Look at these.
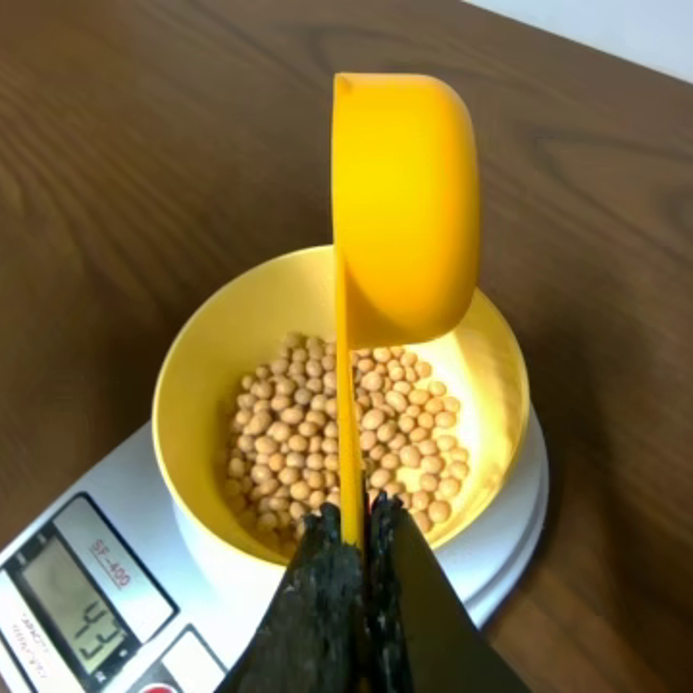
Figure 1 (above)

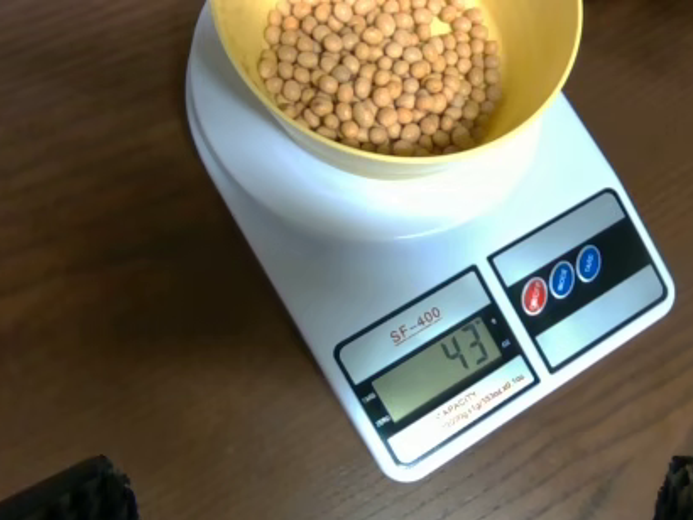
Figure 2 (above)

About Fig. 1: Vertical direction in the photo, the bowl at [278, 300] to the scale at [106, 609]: down.
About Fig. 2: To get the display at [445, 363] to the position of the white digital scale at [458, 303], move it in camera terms 0.006 m to the right, 0.024 m up and 0.002 m forward.
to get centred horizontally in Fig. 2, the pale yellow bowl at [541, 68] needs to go left.
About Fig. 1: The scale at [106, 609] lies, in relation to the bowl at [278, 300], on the left side of it in the image.
